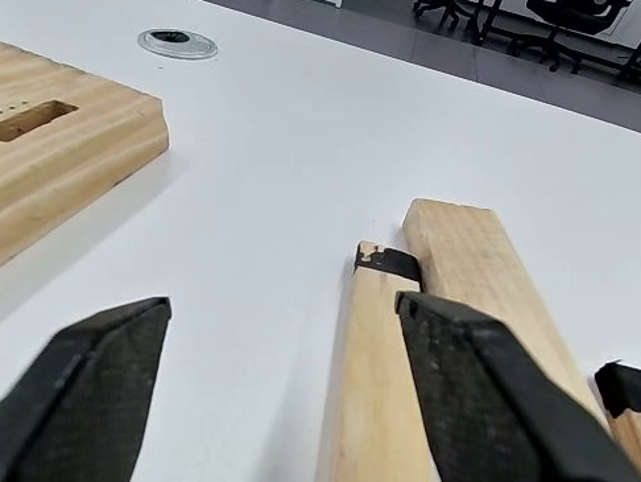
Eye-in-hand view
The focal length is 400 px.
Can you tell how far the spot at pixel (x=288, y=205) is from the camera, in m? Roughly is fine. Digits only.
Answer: 0.21
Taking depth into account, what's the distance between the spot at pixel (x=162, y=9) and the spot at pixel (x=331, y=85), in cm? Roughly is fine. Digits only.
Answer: 19
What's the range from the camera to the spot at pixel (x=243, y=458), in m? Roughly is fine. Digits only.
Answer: 0.11
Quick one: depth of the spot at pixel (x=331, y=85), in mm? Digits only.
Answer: 331
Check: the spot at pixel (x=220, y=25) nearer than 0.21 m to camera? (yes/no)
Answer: no
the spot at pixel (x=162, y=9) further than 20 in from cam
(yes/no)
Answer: no
